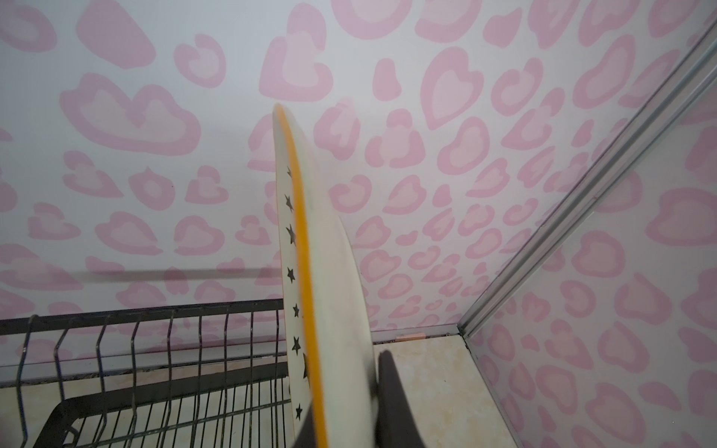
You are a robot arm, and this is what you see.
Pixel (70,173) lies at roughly 24.3 centimetres from the camera.
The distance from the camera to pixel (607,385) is 38.9 centimetres.
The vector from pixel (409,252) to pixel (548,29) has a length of 30.7 centimetres.
